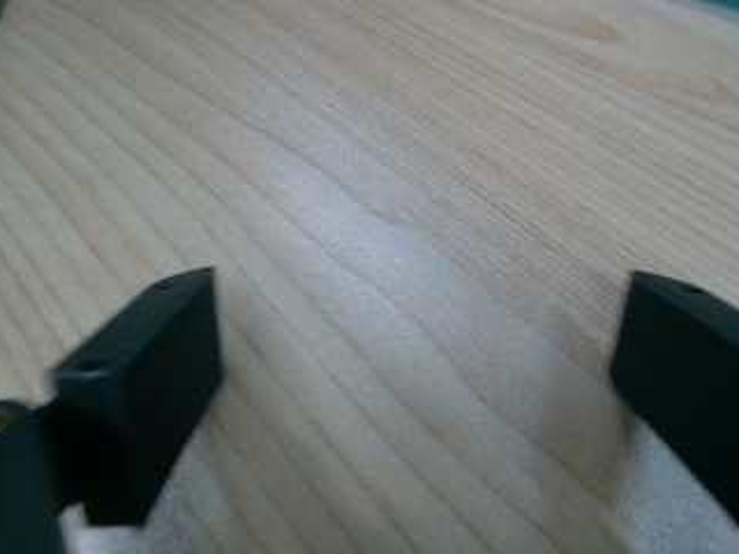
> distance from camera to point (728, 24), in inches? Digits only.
6.0
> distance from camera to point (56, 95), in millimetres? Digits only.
138
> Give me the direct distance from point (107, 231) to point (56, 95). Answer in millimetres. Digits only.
52
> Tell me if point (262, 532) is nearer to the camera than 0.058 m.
no
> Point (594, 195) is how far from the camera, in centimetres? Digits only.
12.2
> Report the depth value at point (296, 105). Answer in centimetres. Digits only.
13.6
